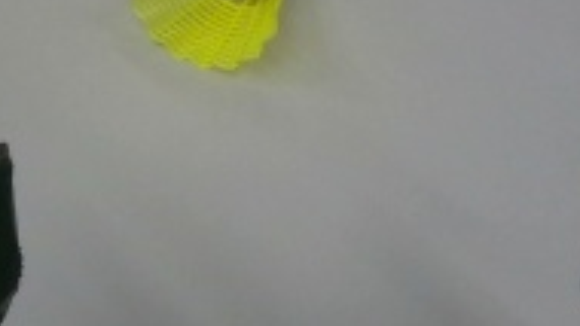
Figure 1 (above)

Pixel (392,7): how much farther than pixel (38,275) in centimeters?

I'd say 8.6 cm.

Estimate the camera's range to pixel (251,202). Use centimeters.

About 21.2 cm from the camera.

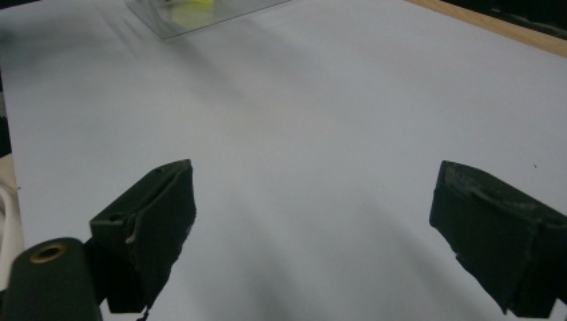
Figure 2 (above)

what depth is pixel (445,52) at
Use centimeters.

The depth is 32.2 cm.

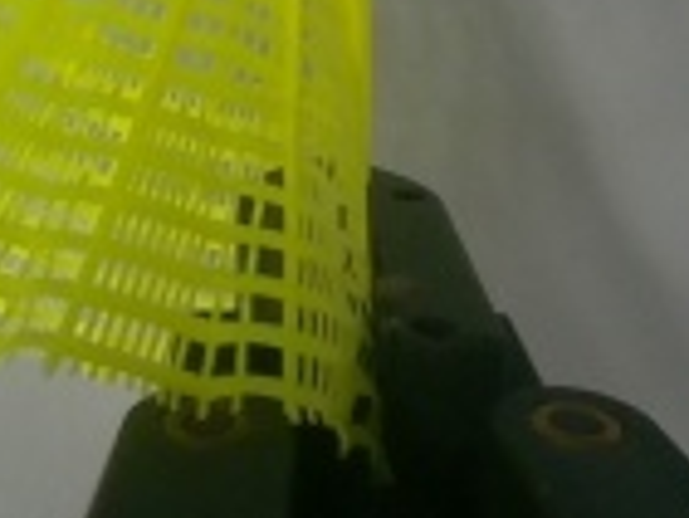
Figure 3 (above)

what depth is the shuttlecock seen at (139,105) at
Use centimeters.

Close to 7.3 cm.

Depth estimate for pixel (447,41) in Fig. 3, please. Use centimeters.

Roughly 13.9 cm.

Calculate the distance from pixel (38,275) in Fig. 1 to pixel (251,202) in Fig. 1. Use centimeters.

Roughly 6.8 cm.

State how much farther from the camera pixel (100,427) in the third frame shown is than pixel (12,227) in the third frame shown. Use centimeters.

7.8 cm behind.

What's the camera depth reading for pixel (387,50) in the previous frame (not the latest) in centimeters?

Pixel (387,50) in the previous frame (not the latest) sits about 32.8 cm away.

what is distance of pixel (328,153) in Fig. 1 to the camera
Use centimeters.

That's 22.6 cm.

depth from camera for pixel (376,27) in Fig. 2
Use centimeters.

Close to 36.8 cm.

